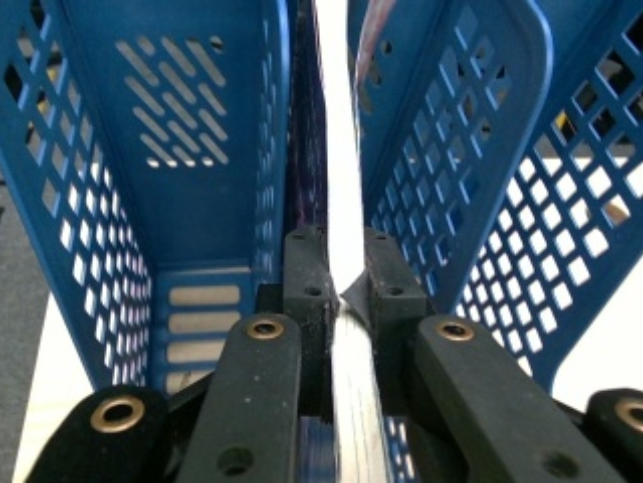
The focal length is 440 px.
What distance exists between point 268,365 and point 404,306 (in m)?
0.030

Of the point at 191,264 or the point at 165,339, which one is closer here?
the point at 165,339

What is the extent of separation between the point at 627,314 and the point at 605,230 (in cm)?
25.7

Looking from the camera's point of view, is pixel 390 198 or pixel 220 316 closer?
pixel 390 198

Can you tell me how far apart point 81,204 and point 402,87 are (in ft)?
0.557

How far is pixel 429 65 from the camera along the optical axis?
0.214 m

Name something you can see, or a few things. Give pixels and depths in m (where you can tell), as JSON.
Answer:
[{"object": "rack", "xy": [205, 121], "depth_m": 0.241}, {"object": "magazine", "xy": [346, 371]}]

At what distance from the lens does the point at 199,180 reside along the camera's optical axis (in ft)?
0.920

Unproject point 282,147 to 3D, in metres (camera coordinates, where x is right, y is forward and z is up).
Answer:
(-0.013, 0.145, 0.031)

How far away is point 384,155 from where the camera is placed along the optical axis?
270 mm

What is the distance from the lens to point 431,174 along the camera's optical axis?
8.69 inches

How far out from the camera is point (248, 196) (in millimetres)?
304

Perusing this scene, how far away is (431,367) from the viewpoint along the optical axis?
2.75 inches

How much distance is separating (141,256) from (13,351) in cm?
85.0

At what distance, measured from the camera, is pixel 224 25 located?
0.195 m

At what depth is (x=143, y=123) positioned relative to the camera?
0.767ft

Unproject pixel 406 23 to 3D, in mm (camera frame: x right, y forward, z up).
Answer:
(40, 206, 103)

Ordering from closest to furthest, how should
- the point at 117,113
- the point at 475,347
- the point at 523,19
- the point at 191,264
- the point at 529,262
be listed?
the point at 475,347 → the point at 523,19 → the point at 117,113 → the point at 529,262 → the point at 191,264
